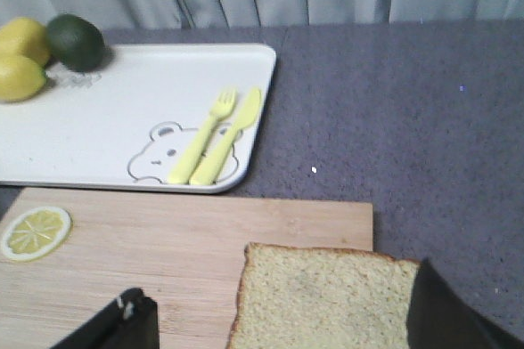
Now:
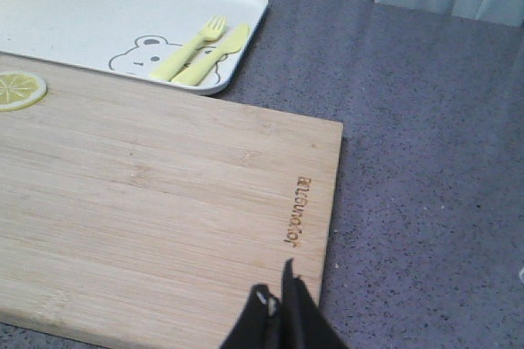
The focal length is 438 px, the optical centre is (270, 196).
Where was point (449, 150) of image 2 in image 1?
[496, 209]
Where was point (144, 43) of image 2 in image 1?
[159, 134]
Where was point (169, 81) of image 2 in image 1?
[187, 183]
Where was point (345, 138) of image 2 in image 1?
[377, 214]
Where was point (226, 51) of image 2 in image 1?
[241, 126]
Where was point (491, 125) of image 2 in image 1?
out of view
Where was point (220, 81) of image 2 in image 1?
[238, 168]
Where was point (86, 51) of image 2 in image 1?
[105, 158]
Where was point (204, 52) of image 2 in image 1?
[219, 132]
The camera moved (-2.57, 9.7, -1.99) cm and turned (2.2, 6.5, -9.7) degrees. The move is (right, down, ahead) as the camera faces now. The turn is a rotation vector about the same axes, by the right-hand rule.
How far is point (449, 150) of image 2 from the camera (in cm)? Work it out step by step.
Match in image 1: (496, 209)
Lens distortion: small
Without the rotation = (496, 209) rotated by (-2.2, -6.5, 9.7) degrees = (431, 257)
Parallax in y = 257 - 150 = 107 px
Pixels from centre = 257 - 196 = 61 px
Depth = (focal length * move down - pixels from centre * move ahead) / parallax = (438 * 9.7 - 61 * (-1.99)) / 107 = (4248.6 - (-121.39)) / 107 = 4369.99 / 107 = 40.8 cm
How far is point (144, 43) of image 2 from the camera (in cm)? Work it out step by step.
Match in image 1: (159, 134)
Lens distortion: small
Without the rotation = (159, 134) rotated by (-2.2, -6.5, 9.7) degrees = (117, 127)
Parallax in y = 127 - 43 = 84 px
Pixels from centre = 127 - 196 = -69 px
Depth = (focal length * move down - pixels from centre * move ahead) / parallax = (438 * 9.7 - (-69) * (-1.99)) / 84 = (4248.6 - 137.31) / 84 = 4111.29 / 84 = 48.9 cm
